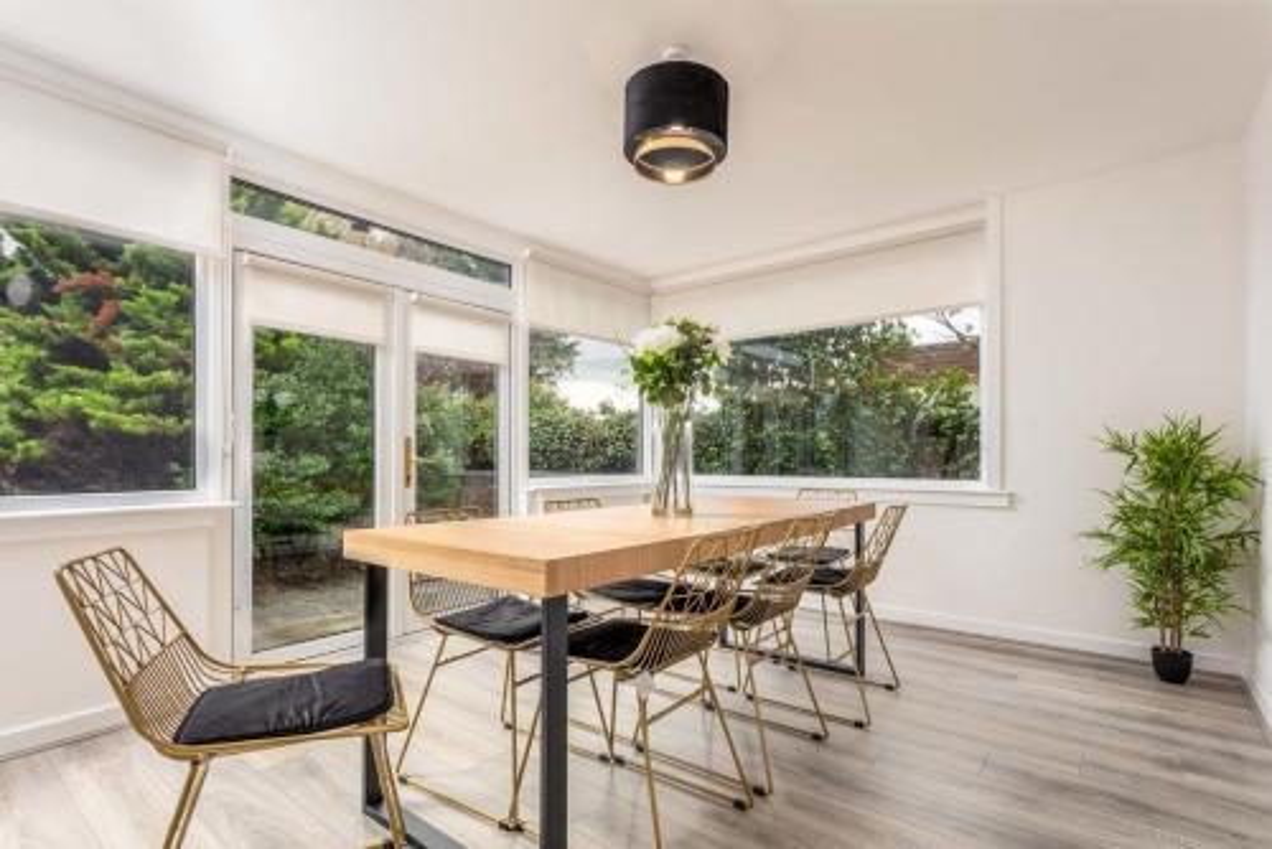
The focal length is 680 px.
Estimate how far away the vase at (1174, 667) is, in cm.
314.6
